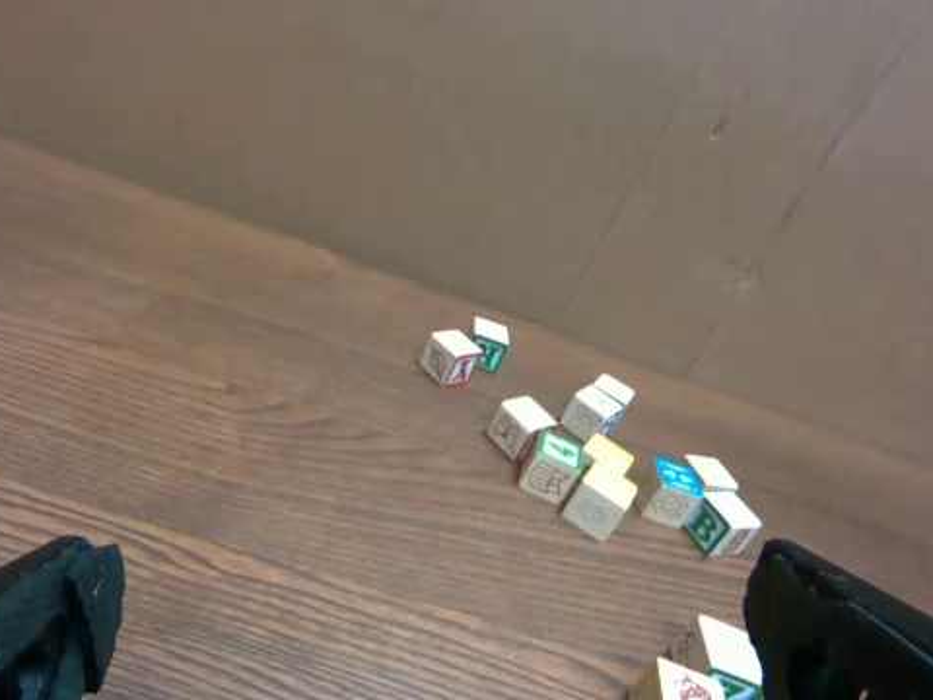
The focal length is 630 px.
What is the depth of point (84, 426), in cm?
32.3
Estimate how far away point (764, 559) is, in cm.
8.9
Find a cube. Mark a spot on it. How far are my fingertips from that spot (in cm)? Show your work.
Where the fingertips would meet: at (403, 575), depth ≈ 9.5 cm
Cube: at (449, 358), depth ≈ 46.8 cm
Forward = object depth - fingertip depth = 46.8 - 9.5 = 37.3 cm
Right of the fingertips ≈ 3.0 cm
Down from the fingertips ≈ -2.9 cm
Total distance = √(forward² + right² + down²) = √(37.3² + 3.0² + (-2.9)²) = 37.5 cm
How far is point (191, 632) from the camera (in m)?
0.252
